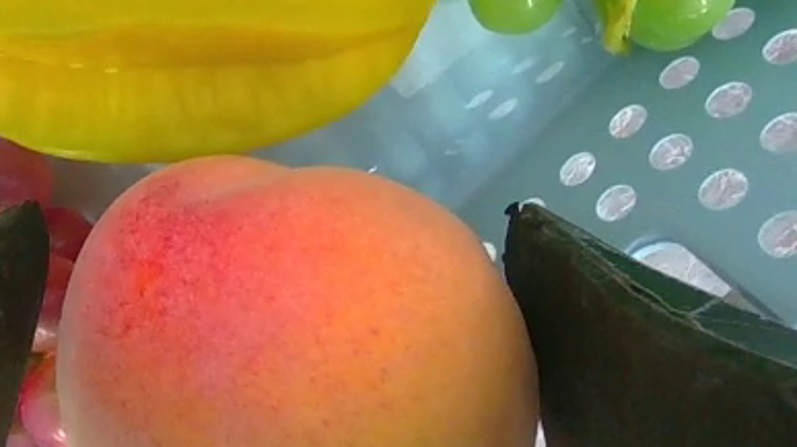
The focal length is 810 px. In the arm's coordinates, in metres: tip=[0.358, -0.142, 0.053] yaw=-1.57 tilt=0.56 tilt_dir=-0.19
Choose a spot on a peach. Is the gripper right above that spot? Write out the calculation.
Peach: pixel (295, 390)
Where the gripper would land: (272, 214)
Offset right in the picture ≈ -0.004 m
Offset up in the picture ≈ 0.005 m (as if seen from straight overhead; perspective puts the point's pixel below the landing spot)
Picture right, in the arm's axes = (cos(yaw), sin(yaw)) = (cos(-1.57), sin(-1.57)) = (0.001, -1.000)
Picture up, in the arm's axes = (-sin(yaw), cos(yaw)) = (1.000, 0.001)
Move = offset right × picture right + offset up × picture up = -0.004 × (0.001, -1.000) + 0.005 × (1.000, 0.001) = (0.005, 0.004) m
New position = tip + move = (0.358, -0.142) + (0.005, 0.004) = (0.363, -0.138) m
Length of the move = √(0.005² + 0.004²) = 0.006 m
Lined up (within 0.02 m)? 0.006 < 0.02, so yes
